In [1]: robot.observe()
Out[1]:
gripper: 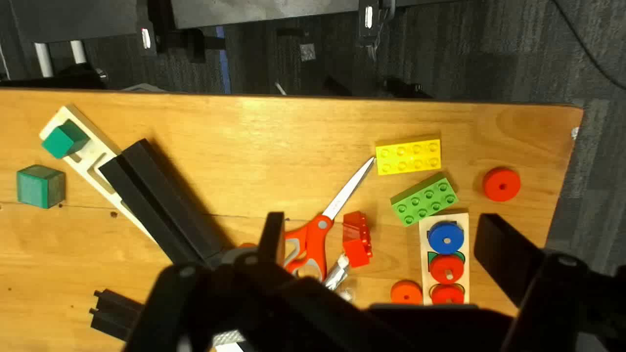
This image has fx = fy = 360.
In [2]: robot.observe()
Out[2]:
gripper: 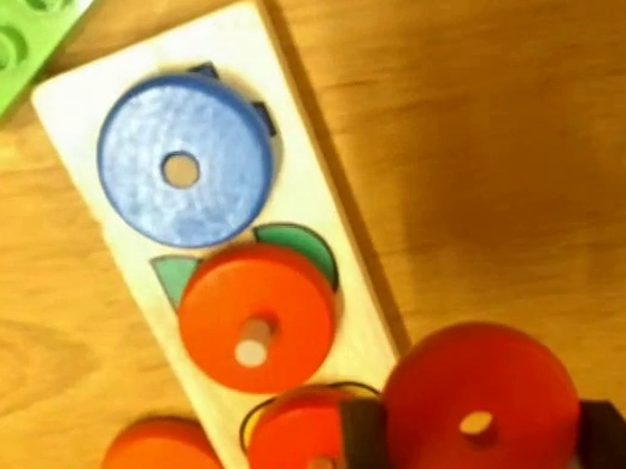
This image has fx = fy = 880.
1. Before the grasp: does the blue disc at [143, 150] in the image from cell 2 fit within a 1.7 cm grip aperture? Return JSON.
{"estimate": false}
